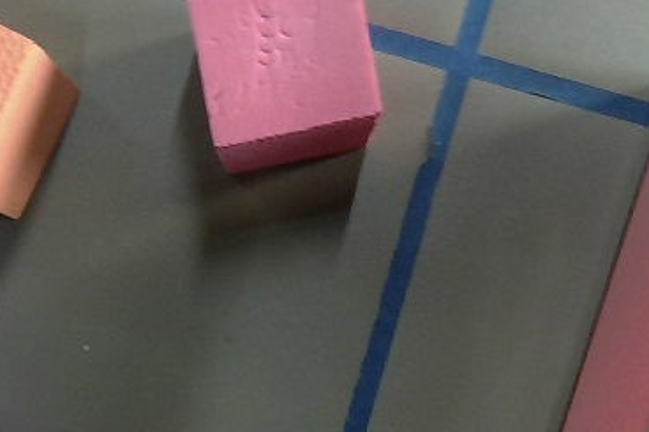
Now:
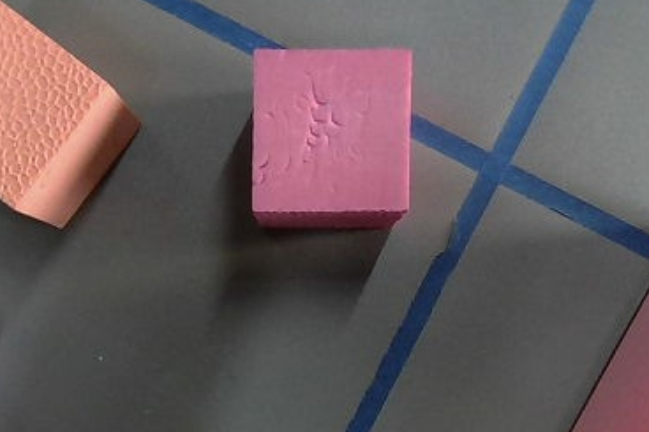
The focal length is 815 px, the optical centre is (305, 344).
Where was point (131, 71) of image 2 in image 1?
[58, 34]
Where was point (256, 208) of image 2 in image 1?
[218, 143]
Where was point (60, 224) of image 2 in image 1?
[15, 213]
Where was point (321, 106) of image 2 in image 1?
[267, 19]
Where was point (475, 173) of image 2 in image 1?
[443, 72]
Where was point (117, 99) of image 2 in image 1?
[47, 61]
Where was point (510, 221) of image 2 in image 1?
[489, 114]
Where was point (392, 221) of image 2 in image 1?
[365, 134]
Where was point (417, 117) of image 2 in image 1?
[371, 21]
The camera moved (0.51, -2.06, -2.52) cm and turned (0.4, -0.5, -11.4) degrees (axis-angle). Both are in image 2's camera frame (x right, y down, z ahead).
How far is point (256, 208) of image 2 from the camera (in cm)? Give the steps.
Match in image 1: (218, 143)
Lens distortion: small
With the camera's turn undone = (218, 143) rotated by (-0.4, 0.5, 11.4) degrees = (266, 137)
Shift in y = 137 - 208 = -71 px
Pixels from centre = 137 - 344 = -207 px
Depth = (focal length × move down - pixels from centre × move ahead) / shift = (815 × (-2.06) - (-207) × (-2.52)) / (-71) = (-1678.9 - 521.64) / (-71) = -2200.54 / (-71) = 31.0 cm
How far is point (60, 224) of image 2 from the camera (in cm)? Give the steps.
Match in image 1: (15, 213)
Lens distortion: small
With the camera's turn undone = (15, 213) rotated by (-0.4, 0.5, 11.4) degrees = (54, 165)
Shift in y = 165 - 224 = -59 px
Pixels from centre = 165 - 344 = -179 px
Depth = (focal length × move down - pixels from centre × move ahead) / shift = (815 × (-2.06) - (-179) × (-2.52)) / (-59) = (-1678.9 - 451.08) / (-59) = -2129.98 / (-59) = 36.1 cm
